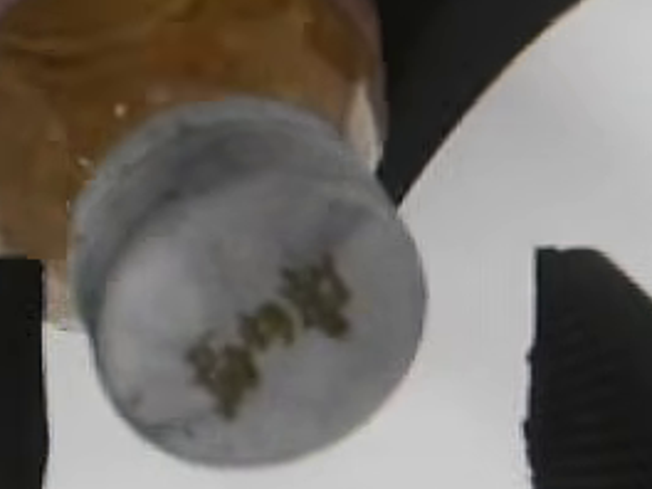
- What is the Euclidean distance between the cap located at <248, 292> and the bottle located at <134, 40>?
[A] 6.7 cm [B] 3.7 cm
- B
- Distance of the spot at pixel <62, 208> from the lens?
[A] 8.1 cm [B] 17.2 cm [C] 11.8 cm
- C
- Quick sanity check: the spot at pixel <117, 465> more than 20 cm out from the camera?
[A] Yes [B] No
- A
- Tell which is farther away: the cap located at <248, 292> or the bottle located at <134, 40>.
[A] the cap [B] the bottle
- B
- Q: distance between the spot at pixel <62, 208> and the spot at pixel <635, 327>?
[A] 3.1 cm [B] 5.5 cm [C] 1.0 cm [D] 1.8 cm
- B
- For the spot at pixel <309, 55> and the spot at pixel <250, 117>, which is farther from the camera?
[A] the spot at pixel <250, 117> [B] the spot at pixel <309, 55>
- B
